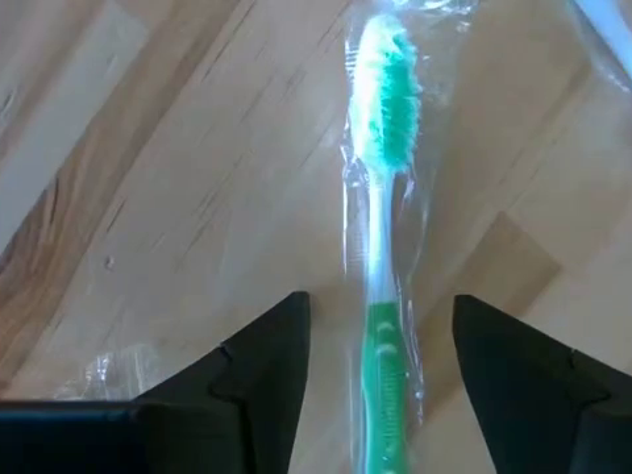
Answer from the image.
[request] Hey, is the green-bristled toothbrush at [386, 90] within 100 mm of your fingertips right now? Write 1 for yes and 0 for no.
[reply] 1
